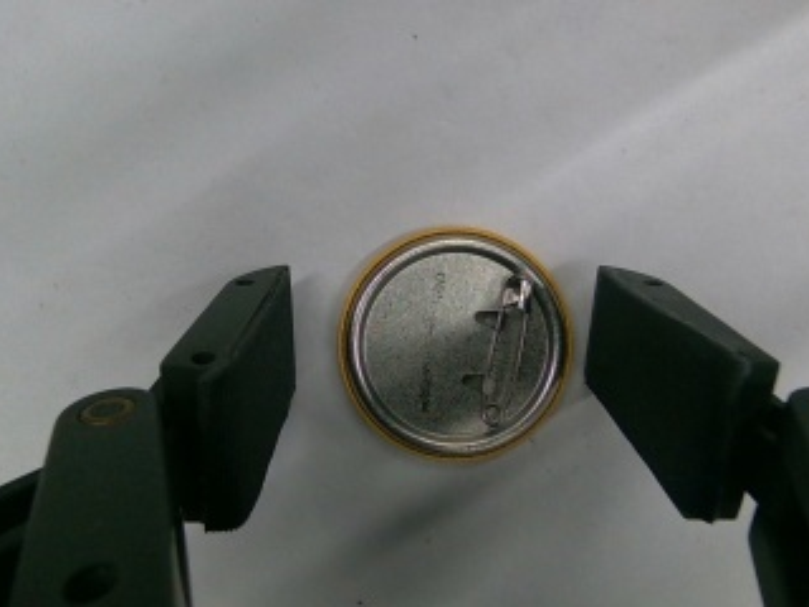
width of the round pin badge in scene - 4 cm
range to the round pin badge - 11 cm
